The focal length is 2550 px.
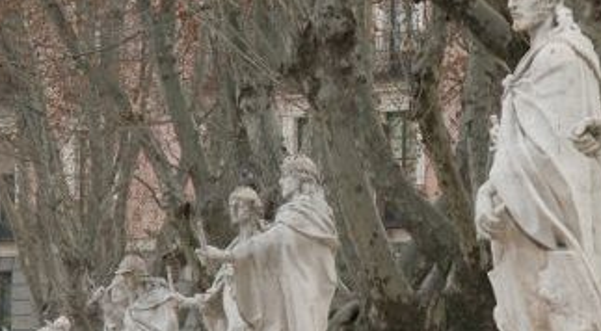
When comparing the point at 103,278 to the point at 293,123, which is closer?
the point at 103,278

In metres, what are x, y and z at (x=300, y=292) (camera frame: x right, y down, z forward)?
(0.00, 0.96, 19.15)

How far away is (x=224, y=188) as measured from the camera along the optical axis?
84.6ft

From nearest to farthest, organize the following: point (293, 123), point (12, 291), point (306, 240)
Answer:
point (306, 240), point (293, 123), point (12, 291)

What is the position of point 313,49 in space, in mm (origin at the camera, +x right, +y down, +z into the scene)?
(97, -867, 19038)

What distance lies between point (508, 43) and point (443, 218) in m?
3.26

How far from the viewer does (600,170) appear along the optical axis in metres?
12.5

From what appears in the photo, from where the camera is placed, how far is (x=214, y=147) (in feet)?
106

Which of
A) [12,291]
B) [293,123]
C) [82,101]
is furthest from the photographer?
[12,291]

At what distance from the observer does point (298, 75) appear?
19243 mm

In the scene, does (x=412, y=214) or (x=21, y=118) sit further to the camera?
(x=21, y=118)

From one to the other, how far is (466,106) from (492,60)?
1.04 metres

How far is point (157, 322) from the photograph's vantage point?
2538 centimetres

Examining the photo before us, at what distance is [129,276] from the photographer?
26158 millimetres

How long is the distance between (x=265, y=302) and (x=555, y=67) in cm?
734

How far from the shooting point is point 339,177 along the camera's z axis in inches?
763

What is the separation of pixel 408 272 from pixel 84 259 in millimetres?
13866

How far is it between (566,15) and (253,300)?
7208 mm

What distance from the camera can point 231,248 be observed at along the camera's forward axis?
63.5 feet

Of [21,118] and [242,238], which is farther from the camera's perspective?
[21,118]

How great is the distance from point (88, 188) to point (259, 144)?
43.4 feet

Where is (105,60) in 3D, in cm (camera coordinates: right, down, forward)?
(-224, -121, 2935)

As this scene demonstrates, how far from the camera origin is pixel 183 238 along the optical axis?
25477mm
